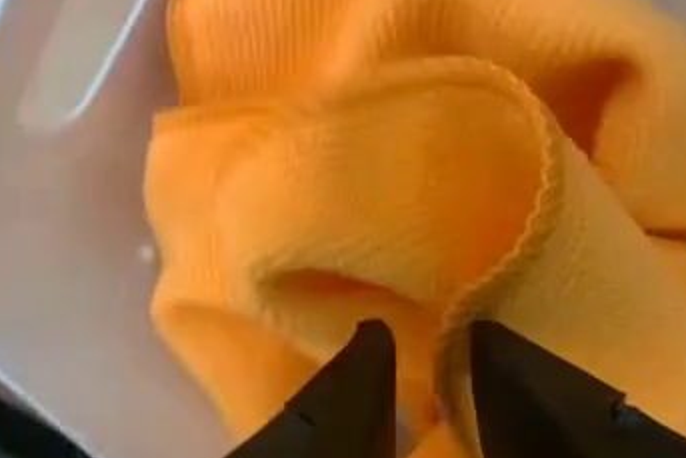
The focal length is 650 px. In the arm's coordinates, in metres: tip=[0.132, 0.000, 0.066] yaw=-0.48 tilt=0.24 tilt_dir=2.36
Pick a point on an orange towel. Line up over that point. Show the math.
Orange towel: at (485, 183)
Spot straight below the gripper: (429, 362)
Error right in the image ≈ 0.007 m
Error up in the image ≈ 0.028 m
Image right, in the arm's axes = (cos(yaw), sin(yaw)) = (cos(-0.48), sin(-0.48)) = (0.887, -0.462)
Image up, in the arm's axes = (-sin(yaw), cos(yaw)) = (0.462, 0.887)
Move = error right × image right + error up × image up = 0.007 × (0.887, -0.462) + 0.028 × (0.462, 0.887) = (0.019, 0.022) m
Target = tip + move = (0.132, 0.000) + (0.019, 0.022) = (0.151, 0.022) m
Distance to move = √(0.019² + 0.022²) = 0.029 m
Lined up to begin with (within 0.02 m)? 0.029 ≥ 0.02, so no
